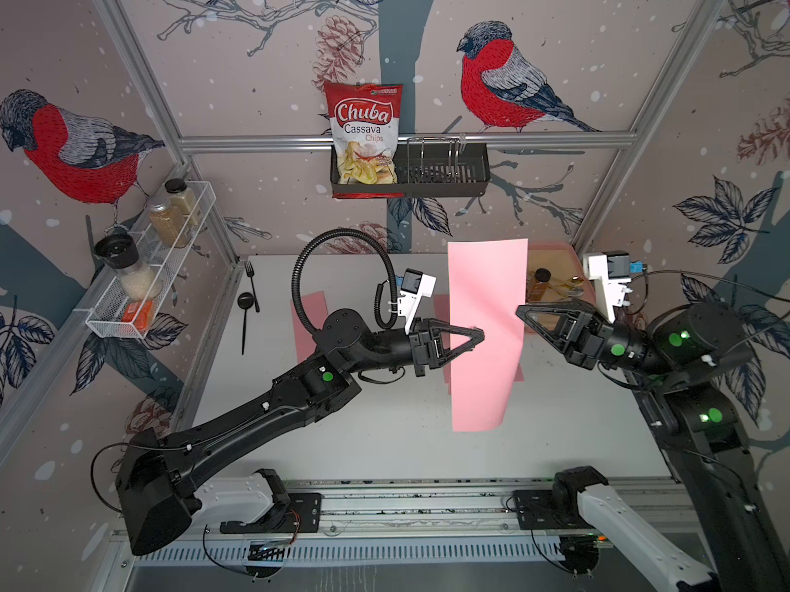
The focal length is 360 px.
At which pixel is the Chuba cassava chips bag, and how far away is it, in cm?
(365, 119), 83.1 cm
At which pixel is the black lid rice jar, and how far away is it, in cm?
(139, 282), 68.9 cm
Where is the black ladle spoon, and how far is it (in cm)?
(246, 301), 110.9 cm
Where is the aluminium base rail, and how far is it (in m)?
(399, 509), 0.763 m
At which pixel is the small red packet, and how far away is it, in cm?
(140, 315), 66.5 cm
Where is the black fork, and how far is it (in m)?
(251, 272), 1.189 m
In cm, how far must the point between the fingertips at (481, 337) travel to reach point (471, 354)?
3.0
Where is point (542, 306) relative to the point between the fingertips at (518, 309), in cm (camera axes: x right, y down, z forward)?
2.8, -0.6, -1.4
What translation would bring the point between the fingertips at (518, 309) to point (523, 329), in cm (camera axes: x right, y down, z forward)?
1.1, 2.9, 1.0
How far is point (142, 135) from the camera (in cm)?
84.1
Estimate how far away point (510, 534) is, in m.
0.724
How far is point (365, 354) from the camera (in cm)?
49.9
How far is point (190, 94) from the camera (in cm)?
87.6
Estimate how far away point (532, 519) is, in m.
0.733
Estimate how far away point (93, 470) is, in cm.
44.3
